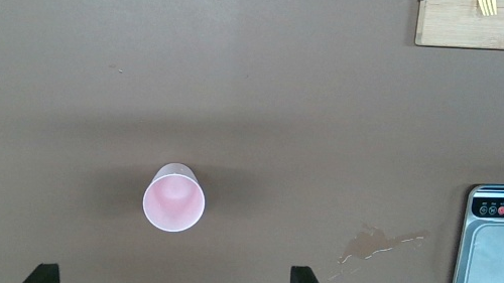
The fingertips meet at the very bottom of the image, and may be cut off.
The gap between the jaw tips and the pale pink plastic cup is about 39.0 centimeters.
